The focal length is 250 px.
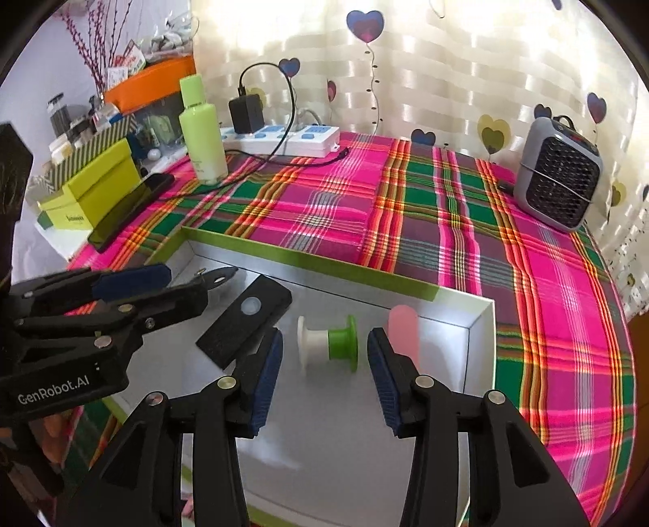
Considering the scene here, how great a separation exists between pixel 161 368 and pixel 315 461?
121 mm

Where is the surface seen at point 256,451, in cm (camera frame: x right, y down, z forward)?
(-3.7, 10.1, 11.0)

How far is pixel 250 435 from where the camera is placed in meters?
0.064

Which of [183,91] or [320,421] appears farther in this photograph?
[183,91]

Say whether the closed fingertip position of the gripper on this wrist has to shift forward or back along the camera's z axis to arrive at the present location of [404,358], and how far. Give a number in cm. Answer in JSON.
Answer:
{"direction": "back", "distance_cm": 3.9}

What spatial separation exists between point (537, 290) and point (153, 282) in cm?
31.0

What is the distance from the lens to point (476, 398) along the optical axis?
6.7cm

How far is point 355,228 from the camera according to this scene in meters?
0.222

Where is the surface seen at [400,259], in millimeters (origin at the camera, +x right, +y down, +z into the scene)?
(63, -10, 196)

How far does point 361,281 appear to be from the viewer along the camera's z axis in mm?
154

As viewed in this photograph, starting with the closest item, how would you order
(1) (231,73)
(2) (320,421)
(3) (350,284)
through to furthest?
1. (2) (320,421)
2. (3) (350,284)
3. (1) (231,73)

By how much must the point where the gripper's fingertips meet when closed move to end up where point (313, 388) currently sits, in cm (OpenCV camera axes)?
(-0.6, 3.1, 0.5)

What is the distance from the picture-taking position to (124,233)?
0.250 m

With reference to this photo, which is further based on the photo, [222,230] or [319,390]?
[222,230]

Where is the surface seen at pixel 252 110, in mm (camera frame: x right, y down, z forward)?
(-113, -260, 331)

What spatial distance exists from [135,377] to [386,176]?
0.329 metres

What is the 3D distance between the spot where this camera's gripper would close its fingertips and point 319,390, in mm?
33

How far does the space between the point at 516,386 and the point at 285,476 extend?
155 mm

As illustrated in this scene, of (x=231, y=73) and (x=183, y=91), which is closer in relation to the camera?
(x=183, y=91)

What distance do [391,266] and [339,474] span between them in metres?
0.151

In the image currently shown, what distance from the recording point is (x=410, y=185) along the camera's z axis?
10.63 inches

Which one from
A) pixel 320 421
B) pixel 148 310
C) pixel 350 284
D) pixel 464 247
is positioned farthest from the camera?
pixel 464 247

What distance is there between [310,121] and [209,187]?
262mm

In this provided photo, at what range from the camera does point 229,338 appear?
0.440ft

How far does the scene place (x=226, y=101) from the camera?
0.434 metres

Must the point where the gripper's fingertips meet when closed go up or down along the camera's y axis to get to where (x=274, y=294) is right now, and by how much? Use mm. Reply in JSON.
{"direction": "up", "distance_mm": 23}

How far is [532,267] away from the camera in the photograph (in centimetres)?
18.2
